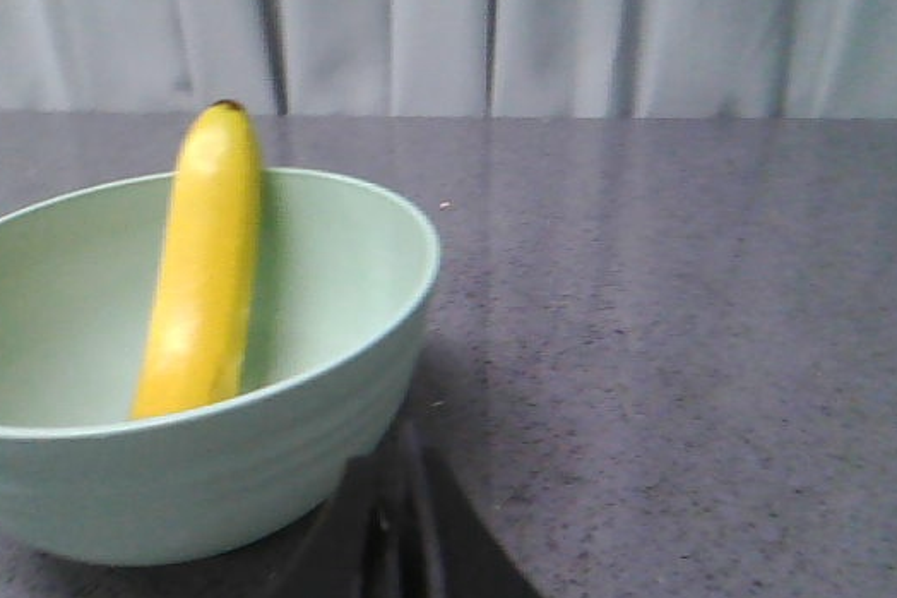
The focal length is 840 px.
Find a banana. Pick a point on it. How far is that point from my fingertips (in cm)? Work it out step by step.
Where the fingertips would meet: at (401, 518), depth ≈ 11.7 cm
Banana: at (197, 341), depth ≈ 34.2 cm
Forward = object depth − fingertip depth = 34.2 − 11.7 = 22.5 cm
Right of the fingertips ≈ -7.7 cm
Down from the fingertips ≈ -1.0 cm
Total distance = √(forward² + right² + down²) = √(22.5² + (-7.7)² + (-1.0)²) = 23.8 cm
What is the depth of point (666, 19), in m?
0.687
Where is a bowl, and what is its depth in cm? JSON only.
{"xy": [5, 341], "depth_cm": 35.2}
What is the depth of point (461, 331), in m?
0.446
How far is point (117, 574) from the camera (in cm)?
31.2
